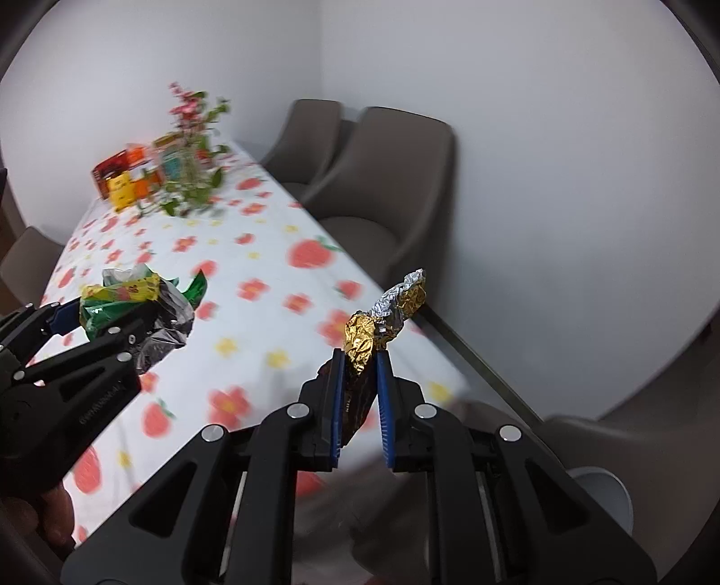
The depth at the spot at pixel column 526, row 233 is 65 cm.
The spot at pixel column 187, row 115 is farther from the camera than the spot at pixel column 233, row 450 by 44 cm.
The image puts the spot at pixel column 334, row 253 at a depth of 44 cm.
